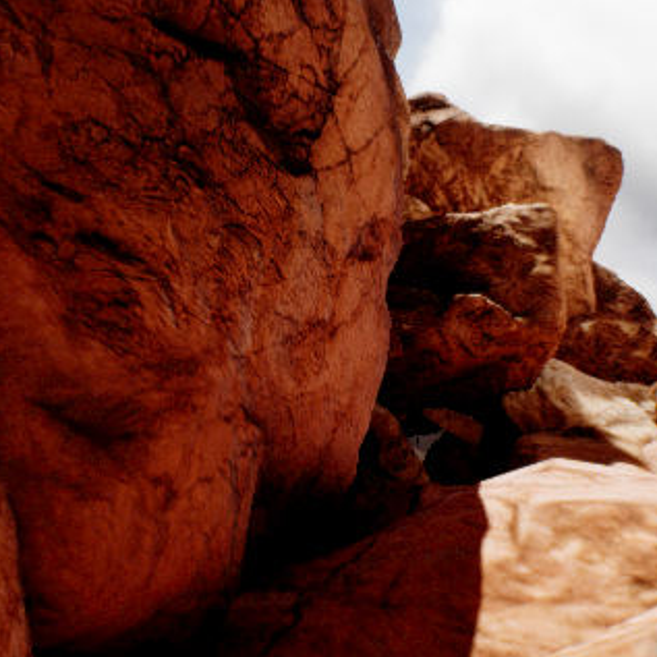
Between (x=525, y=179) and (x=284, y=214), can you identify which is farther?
(x=525, y=179)

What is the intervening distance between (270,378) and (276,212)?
3.22 metres

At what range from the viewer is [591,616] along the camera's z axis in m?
9.42

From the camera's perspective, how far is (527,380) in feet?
124

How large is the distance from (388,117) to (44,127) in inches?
449

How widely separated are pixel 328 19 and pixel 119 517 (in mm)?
12531

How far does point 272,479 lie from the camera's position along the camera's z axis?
1371 centimetres

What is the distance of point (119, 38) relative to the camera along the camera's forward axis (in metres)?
11.3

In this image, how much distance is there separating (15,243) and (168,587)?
4848mm

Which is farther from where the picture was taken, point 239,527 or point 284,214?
point 284,214

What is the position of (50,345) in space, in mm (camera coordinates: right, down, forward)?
(-3007, 150, 7101)

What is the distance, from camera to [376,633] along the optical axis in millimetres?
9843

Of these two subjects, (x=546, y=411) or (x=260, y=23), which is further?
(x=546, y=411)

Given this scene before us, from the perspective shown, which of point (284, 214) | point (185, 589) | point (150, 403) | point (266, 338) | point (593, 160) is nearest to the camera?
point (150, 403)

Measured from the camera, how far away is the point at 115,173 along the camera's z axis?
373 inches

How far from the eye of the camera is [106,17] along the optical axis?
1129 centimetres

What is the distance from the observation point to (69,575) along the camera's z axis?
7.24 metres

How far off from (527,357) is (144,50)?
92.9 feet

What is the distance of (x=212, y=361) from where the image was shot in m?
9.57

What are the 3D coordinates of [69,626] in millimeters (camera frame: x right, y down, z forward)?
(-2888, 3273, 7559)

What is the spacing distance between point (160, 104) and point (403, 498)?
9290mm

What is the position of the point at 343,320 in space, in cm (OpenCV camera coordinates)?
(31, -26, 1513)

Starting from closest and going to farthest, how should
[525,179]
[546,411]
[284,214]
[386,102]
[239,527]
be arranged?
[239,527]
[284,214]
[386,102]
[546,411]
[525,179]
